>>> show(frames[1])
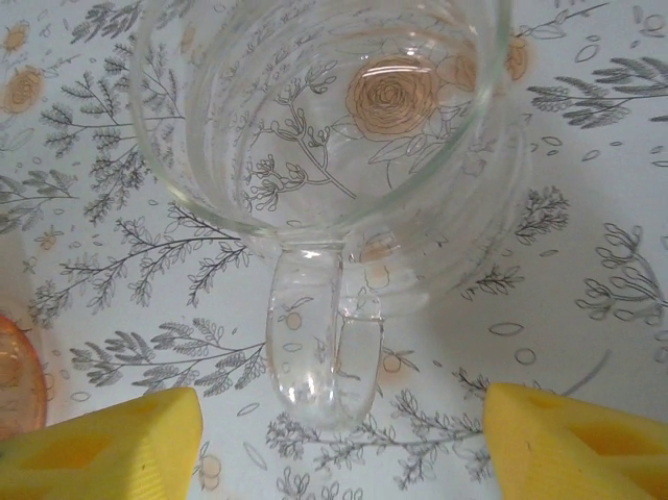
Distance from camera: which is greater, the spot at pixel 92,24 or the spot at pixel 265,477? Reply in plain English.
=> Of the pair the spot at pixel 92,24 and the spot at pixel 265,477, the one farther out is the spot at pixel 92,24.
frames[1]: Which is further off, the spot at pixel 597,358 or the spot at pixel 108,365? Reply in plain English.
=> Comparing the spot at pixel 108,365 and the spot at pixel 597,358, the more distant object is the spot at pixel 108,365.
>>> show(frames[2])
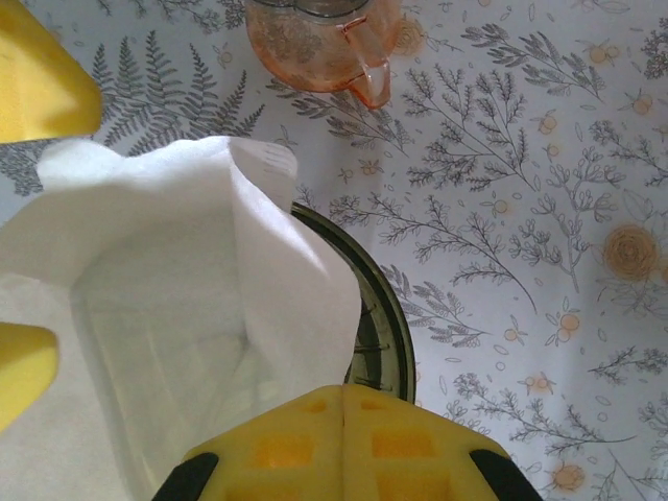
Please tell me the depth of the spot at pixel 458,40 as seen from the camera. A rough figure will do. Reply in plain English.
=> The range from the camera to the spot at pixel 458,40 is 11 inches.
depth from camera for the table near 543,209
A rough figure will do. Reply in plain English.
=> The distance from the camera to the table near 543,209 is 11 inches.
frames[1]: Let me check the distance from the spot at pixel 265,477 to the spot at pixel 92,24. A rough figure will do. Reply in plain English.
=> The estimated distance from the spot at pixel 92,24 to the spot at pixel 265,477 is 10 inches.
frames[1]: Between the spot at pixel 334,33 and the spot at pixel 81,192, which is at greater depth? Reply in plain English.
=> Between the spot at pixel 334,33 and the spot at pixel 81,192, the one lying at greater depth is the spot at pixel 81,192.
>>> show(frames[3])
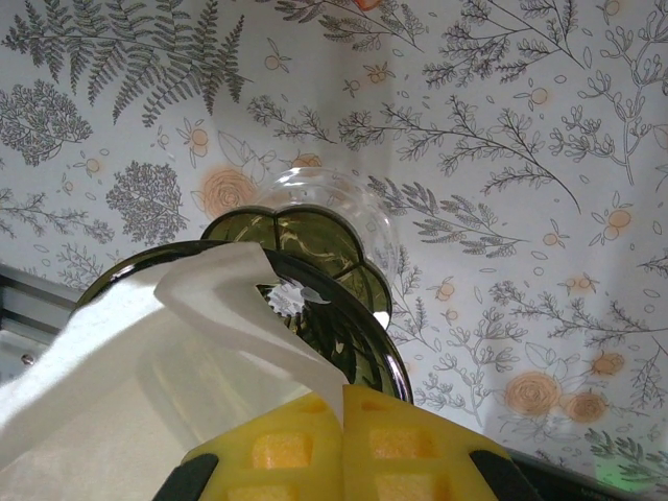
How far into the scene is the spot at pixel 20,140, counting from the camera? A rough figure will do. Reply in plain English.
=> The spot at pixel 20,140 lies at roughly 11 inches from the camera.
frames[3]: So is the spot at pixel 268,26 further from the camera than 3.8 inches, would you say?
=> yes
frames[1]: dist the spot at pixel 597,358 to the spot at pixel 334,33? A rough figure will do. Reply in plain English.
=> A string stretched from the spot at pixel 597,358 to the spot at pixel 334,33 would measure 7 inches.
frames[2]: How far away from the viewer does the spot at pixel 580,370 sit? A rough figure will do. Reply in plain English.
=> The spot at pixel 580,370 is at a depth of 11 inches.
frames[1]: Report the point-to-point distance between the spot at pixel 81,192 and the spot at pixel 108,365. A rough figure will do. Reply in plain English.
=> distance from the spot at pixel 81,192 to the spot at pixel 108,365 is roughly 4 inches
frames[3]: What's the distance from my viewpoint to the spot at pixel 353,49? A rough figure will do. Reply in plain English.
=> From the lens, the spot at pixel 353,49 is about 9 inches away.
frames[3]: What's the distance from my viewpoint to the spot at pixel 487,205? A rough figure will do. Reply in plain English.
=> Seen from the camera, the spot at pixel 487,205 lies at a depth of 10 inches.
